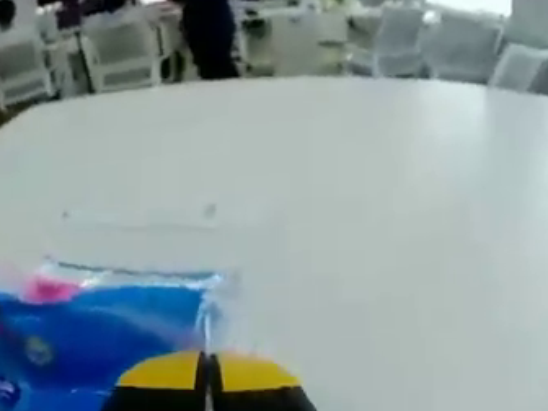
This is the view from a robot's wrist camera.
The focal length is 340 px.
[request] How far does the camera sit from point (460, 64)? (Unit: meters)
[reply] About 1.806 m from the camera.
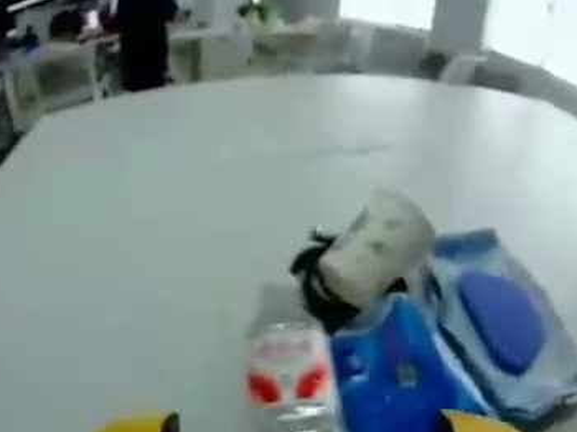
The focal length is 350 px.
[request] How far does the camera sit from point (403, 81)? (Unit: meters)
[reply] About 1.139 m from the camera.
